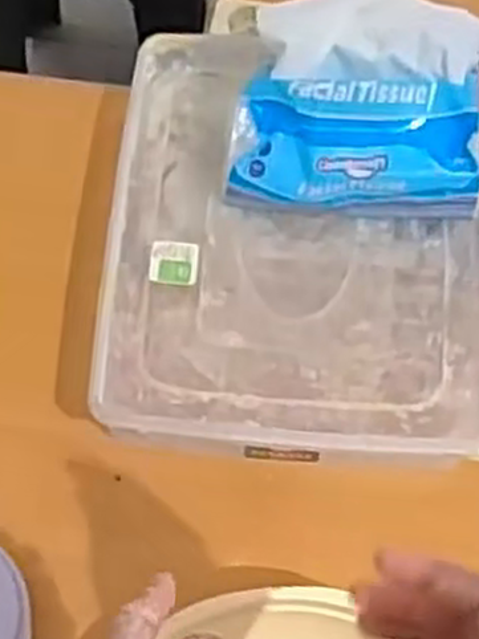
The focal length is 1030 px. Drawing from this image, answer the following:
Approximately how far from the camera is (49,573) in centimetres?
72.4

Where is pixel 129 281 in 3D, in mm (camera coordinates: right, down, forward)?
(-82, -28, 757)

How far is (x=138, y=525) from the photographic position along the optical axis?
74.6 cm

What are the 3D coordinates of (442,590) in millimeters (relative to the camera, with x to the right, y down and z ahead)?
(76, 102, 385)

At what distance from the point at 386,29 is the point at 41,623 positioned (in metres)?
0.495

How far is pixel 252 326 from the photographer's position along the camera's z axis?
74.5 cm

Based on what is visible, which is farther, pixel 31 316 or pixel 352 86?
pixel 31 316

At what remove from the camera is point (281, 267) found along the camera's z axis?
76.9cm

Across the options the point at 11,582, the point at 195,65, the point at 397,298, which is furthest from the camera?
the point at 195,65

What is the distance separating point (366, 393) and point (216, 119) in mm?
265

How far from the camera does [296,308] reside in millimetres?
754

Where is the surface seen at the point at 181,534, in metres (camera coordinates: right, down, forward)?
(-0.043, 0.159, 0.747)

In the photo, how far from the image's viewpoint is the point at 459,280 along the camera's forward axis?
77.1cm

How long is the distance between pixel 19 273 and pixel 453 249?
337 mm

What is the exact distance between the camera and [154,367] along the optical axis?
2.382ft

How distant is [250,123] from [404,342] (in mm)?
193

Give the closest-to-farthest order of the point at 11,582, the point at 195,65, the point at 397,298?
the point at 11,582 < the point at 397,298 < the point at 195,65

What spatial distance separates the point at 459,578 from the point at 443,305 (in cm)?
39.9

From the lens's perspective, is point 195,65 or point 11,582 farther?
point 195,65

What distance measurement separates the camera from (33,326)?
2.630ft

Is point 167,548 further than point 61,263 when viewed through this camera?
No

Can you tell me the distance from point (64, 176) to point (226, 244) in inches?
6.59

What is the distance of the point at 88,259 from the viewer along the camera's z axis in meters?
0.851
